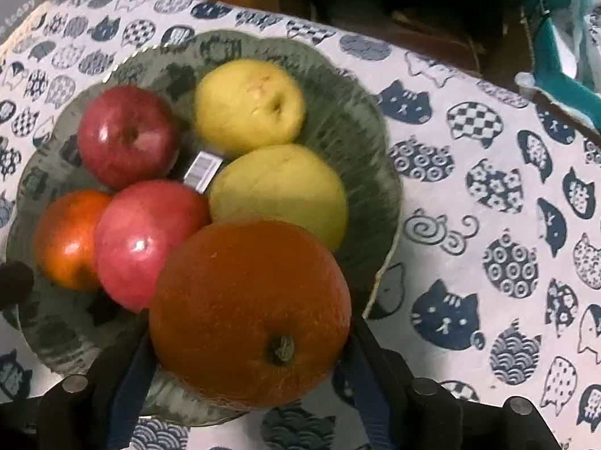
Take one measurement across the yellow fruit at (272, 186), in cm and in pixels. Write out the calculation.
Real size ≈ 6.2 cm
Endpoints: (219, 173), (347, 205)
Size in pixels = √((347 - 219)² + (205 - 173)²) = 132 px
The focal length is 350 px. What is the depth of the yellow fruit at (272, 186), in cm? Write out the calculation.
Depth = focal length × real size / size in pixels = 350 × 6.2 / 132 = 16.4 cm
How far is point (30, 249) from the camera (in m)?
0.209
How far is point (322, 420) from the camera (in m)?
0.158
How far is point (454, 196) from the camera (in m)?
0.180
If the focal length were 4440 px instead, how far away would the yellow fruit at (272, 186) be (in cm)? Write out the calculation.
Depth = focal length × real size / size in pixels = 4440 × 6.2 / 132 = 208.5 cm
